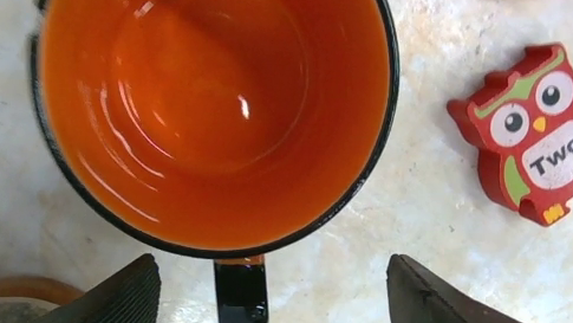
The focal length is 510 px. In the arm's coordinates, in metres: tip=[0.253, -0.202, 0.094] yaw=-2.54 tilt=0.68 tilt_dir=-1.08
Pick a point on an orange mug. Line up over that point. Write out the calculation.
Orange mug: at (214, 60)
Going straight down, the gripper lands at: (273, 268)
Error right in the image ~ -0.017 m
Error up in the image ~ 0.062 m
Image right, in the arm's axes = (cos(yaw), sin(yaw)) = (cos(-2.54), sin(-2.54)) = (-0.824, -0.566)
Image up, in the arm's axes = (-sin(yaw), cos(yaw)) = (0.566, -0.824)
Move = error right * image right + error up * image up = -0.017 * (-0.824, -0.566) + 0.062 * (0.566, -0.824) = (0.049, -0.041) m
New position = tip + move = (0.253, -0.202) + (0.049, -0.041) = (0.302, -0.243) m
Length of the move = sqrt(0.049**2 + (-0.041)**2) = 0.064 m
Lined up before moving (within 0.02 m)? 0.064 >= 0.02, so no
